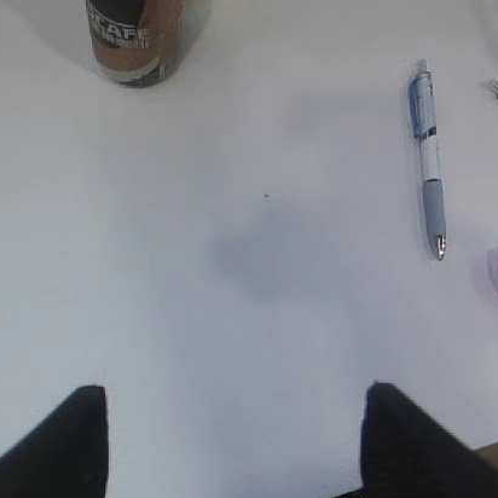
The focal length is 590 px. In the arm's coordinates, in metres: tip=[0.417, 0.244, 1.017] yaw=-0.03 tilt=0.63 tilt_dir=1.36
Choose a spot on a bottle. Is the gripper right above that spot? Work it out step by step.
Bottle: pixel (135, 33)
Where the gripper would land: (174, 422)
Error right in the picture ≈ -0.032 m
Error up in the picture ≈ 0.219 m
Picture right, in the arm's axes = (cos(yaw), sin(yaw)) = (cos(-0.03), sin(-0.03)) = (1.000, -0.030)
Picture up, in the arm's axes = (-sin(yaw), cos(yaw)) = (0.030, 1.000)
Move = error right × picture right + error up × picture up = -0.032 × (1.000, -0.030) + 0.219 × (0.030, 1.000) = (-0.025, 0.220) m
Goal = tip + move = (0.417, 0.244) + (-0.025, 0.220) = (0.392, 0.464) m
Distance to move = √((-0.025)² + 0.220²) = 0.221 m
Lined up (within 0.02 m)? 0.221 ≥ 0.02, so no
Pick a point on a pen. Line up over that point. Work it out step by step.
Pen: pixel (421, 90)
Where the gripper would land: (174, 422)
Error right in the picture ≈ 0.166 m
Error up in the picture ≈ 0.230 m
Picture right, in the arm's axes = (cos(yaw), sin(yaw)) = (cos(-0.03), sin(-0.03)) = (1.000, -0.030)
Picture up, in the arm's axes = (-sin(yaw), cos(yaw)) = (0.030, 1.000)
Move = error right × picture right + error up × picture up = 0.166 × (1.000, -0.030) + 0.230 × (0.030, 1.000) = (0.173, 0.225) m
Goal = tip + move = (0.417, 0.244) + (0.173, 0.225) = (0.590, 0.469) m
Distance to move = √(0.173² + 0.225²) = 0.284 m
Lined up already (within 0.02 m)? 0.284 ≥ 0.02, so no
